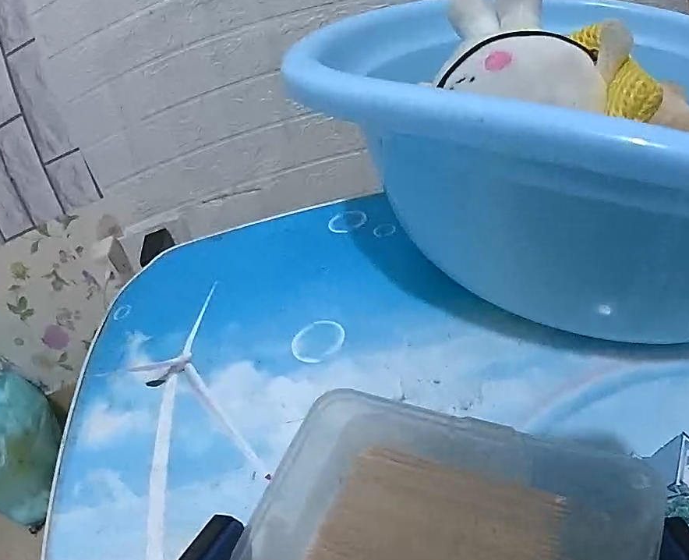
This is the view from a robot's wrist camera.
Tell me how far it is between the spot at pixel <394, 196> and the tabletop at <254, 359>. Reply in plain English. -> Looks like 8.2 cm.
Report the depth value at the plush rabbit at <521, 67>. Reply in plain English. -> 14.9 cm or so.
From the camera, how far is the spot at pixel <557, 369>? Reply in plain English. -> 14.8 cm, roughly.
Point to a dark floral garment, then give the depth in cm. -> The camera can't see the dark floral garment from here.
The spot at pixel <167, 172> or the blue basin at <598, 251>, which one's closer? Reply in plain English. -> The blue basin at <598, 251>, it seems.
